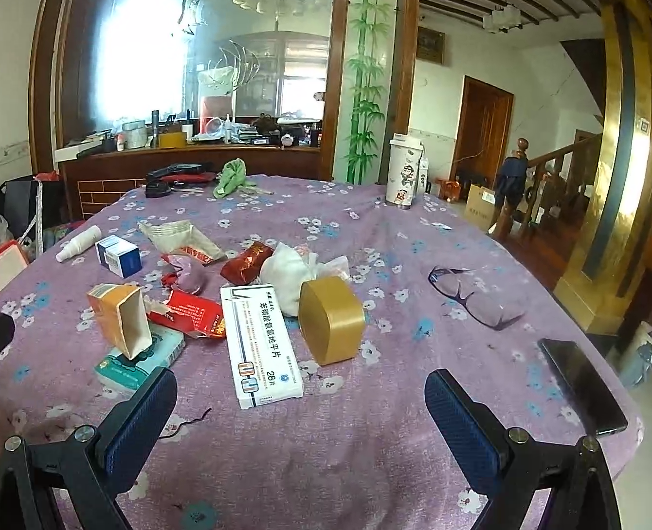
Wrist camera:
Tell me the distance from the viewpoint to pixel x=356, y=82. Measure in metres.
Answer:
0.996
Locate a red packet and estimate the distance from the camera (metres).
Answer:
x=190, y=318, 0.261 m
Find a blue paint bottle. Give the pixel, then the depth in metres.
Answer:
blue paint bottle not found
What's the range from the camera to pixel x=96, y=199? Measure in metres.
Answer:
0.996
